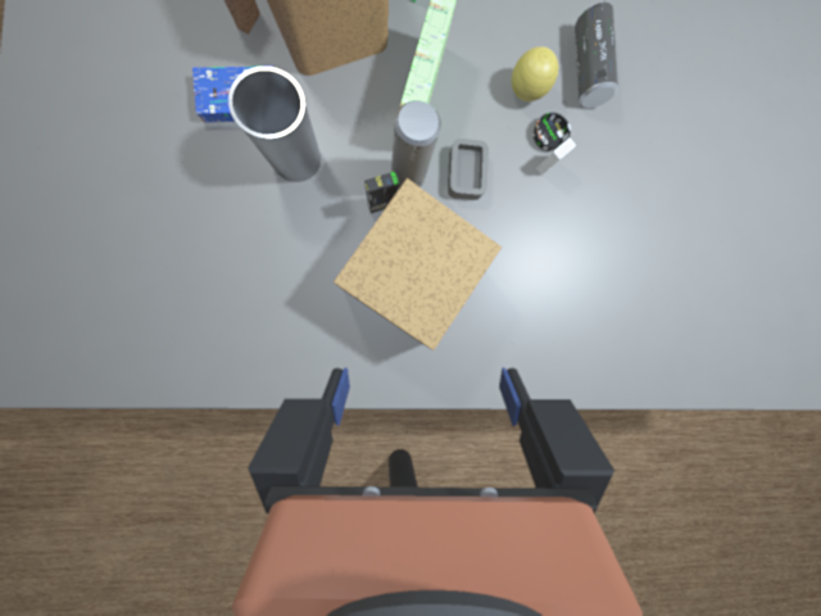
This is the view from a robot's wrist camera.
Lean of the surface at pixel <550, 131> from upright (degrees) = 90
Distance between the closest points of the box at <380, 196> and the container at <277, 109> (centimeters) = 8.6
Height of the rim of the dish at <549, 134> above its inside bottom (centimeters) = 1.3
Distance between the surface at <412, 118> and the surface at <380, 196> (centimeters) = 10.5
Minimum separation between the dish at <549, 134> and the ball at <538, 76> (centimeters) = 2.2
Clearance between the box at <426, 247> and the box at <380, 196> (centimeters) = 0.8
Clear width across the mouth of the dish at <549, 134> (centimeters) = 5.4
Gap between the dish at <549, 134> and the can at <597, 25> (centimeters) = 3.9
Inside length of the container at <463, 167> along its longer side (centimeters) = 6.7
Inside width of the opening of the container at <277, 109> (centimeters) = 7.5
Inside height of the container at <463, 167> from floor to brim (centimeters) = 1.4
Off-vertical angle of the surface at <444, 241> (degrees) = 90
